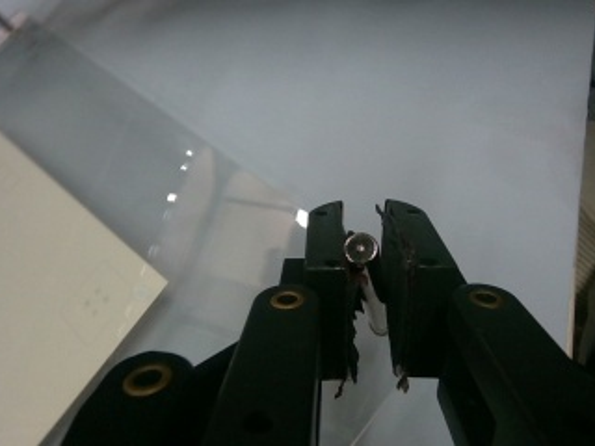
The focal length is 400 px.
how far away is the card @ (15, 287) from point (88, 52)
Measure in mm.
Answer:
167
Give me the depth of point (238, 121). Measure in mm.
Answer:
213
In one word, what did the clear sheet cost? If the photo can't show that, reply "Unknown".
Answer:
Unknown
How far does the camera sit from the card @ (15, 287) in mm?
Answer:
202
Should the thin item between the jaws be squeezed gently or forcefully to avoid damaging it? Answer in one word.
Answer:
Gently
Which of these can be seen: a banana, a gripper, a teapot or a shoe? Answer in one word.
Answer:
Gripper
